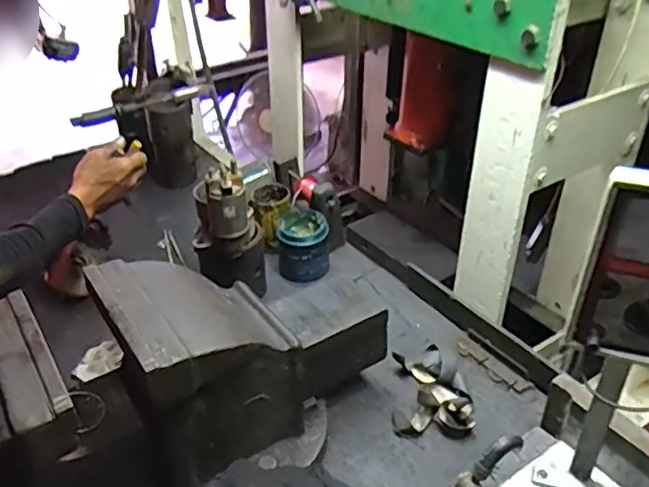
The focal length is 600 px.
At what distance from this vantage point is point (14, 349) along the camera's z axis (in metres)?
0.574

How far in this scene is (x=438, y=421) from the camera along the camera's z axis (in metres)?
0.844

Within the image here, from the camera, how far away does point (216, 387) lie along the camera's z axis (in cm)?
64.7

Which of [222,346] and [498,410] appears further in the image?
[498,410]

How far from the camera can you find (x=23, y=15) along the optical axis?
0.829 m

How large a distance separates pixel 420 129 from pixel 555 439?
71.5 centimetres

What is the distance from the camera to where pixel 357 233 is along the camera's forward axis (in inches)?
61.12

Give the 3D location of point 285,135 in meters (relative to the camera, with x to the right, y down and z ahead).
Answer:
(-0.118, -0.322, 1.795)

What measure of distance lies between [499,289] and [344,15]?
34.69 inches

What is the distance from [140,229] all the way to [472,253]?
27.51 inches

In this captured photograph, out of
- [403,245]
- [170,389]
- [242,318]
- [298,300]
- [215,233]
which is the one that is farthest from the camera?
[403,245]

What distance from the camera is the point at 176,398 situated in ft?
1.919

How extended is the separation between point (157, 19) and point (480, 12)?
0.982 metres

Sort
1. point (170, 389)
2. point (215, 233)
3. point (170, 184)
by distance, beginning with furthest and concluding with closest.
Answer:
point (170, 184) → point (215, 233) → point (170, 389)

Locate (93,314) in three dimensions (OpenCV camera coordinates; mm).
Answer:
(-384, 119, 991)

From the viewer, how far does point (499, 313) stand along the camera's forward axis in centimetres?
108.4

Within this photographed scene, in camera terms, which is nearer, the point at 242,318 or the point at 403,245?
the point at 242,318

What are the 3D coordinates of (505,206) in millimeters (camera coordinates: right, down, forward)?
(297, -61, 1007)

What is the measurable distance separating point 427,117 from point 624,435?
0.768m

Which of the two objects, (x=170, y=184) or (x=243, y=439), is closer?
(x=243, y=439)

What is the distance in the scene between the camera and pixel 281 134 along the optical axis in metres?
1.802

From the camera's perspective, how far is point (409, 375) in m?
0.928

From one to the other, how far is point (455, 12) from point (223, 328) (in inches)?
25.48
